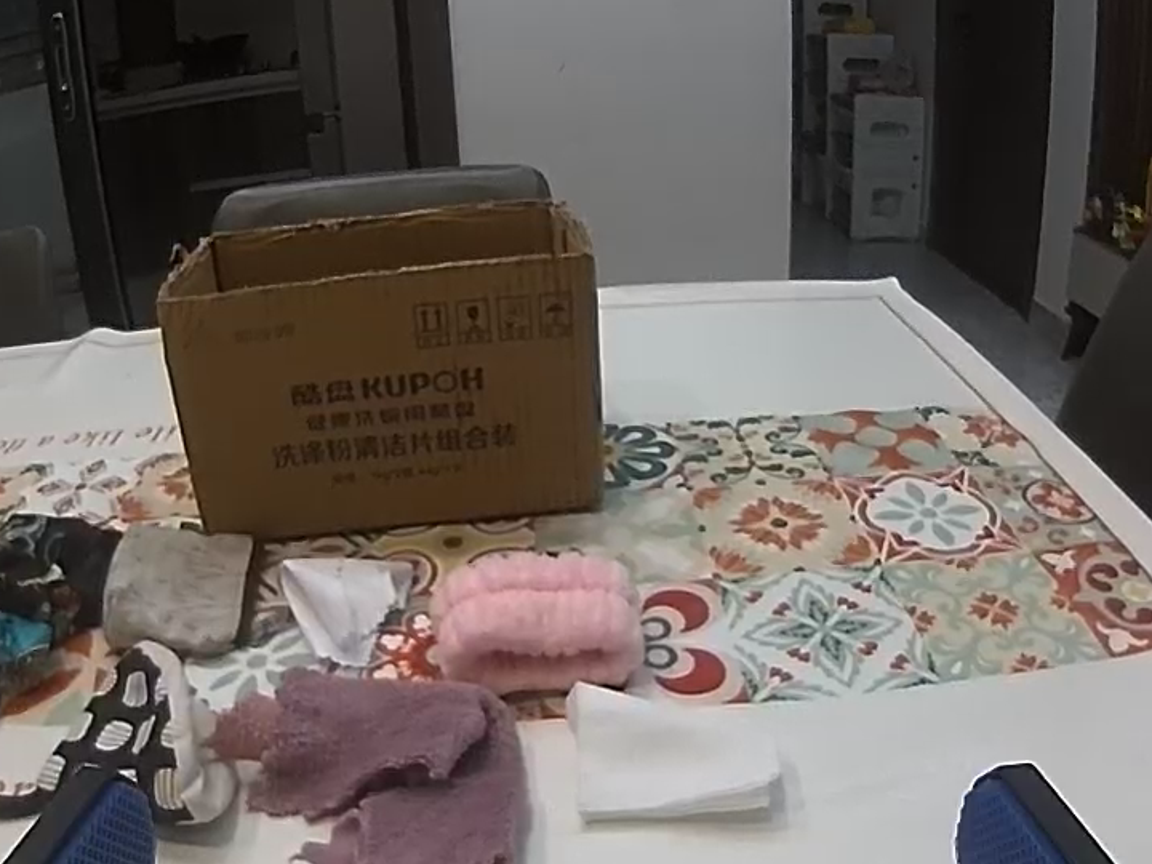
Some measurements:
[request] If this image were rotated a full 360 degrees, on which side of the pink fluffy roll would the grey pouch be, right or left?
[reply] left
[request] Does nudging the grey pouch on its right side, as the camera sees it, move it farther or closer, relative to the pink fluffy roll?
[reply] farther
